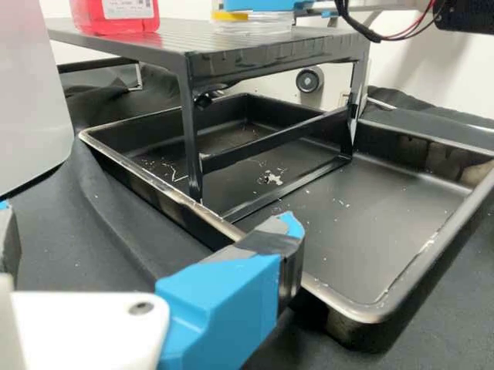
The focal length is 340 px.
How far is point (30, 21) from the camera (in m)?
0.33
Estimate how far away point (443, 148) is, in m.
0.36
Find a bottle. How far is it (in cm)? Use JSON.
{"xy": [96, 17], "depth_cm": 31.9}
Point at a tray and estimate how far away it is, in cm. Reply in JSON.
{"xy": [381, 216], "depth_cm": 31.8}
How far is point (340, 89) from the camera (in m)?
0.52
